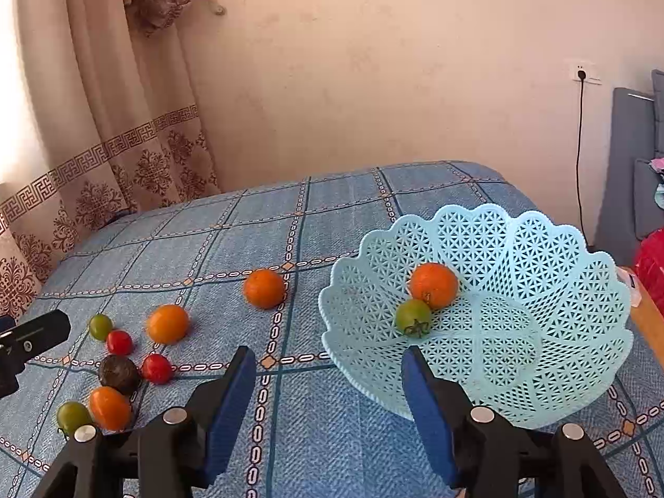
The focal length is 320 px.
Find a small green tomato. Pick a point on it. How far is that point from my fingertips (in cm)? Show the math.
Where the fingertips would meet: pixel (328, 362), depth ≈ 12.9 cm
Small green tomato: pixel (412, 316), depth ≈ 22.3 cm
Ahead = object depth − fingertip depth = 22.3 − 12.9 = 9.4 cm
Right of the fingertips ≈ 6.1 cm
Down from the fingertips ≈ -0.6 cm
Straight-line distance = √(ahead² + right² + down²) = √(9.4² + 6.1² + (-0.6)²) = 11.2 cm
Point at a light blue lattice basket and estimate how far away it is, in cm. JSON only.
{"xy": [534, 339], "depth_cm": 20.0}
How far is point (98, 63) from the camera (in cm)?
54.0
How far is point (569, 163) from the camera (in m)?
1.010
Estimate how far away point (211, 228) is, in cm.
46.6
